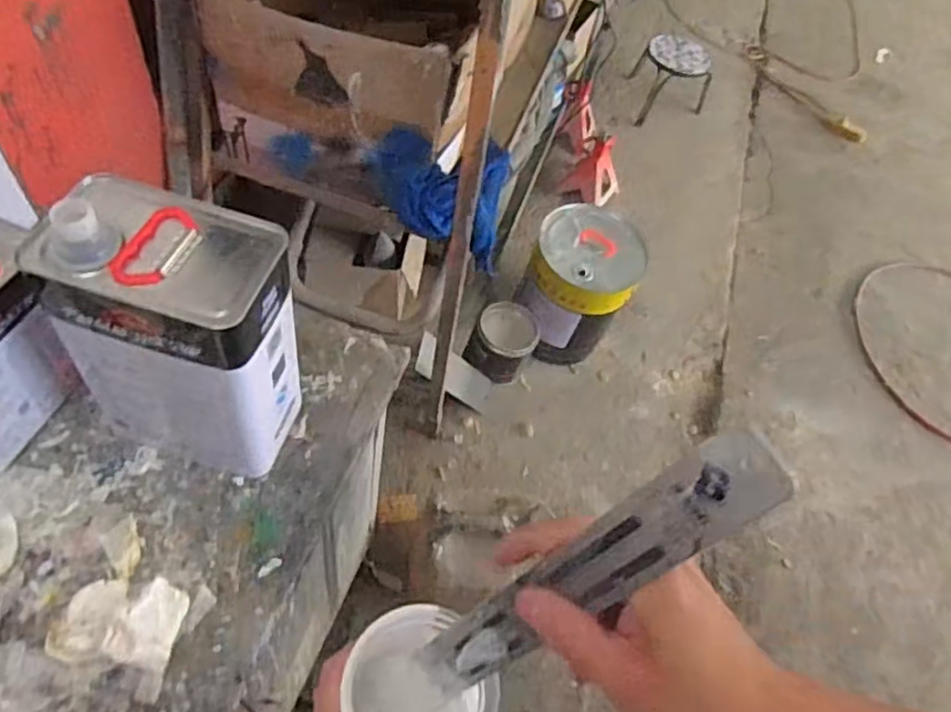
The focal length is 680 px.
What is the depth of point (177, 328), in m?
0.538
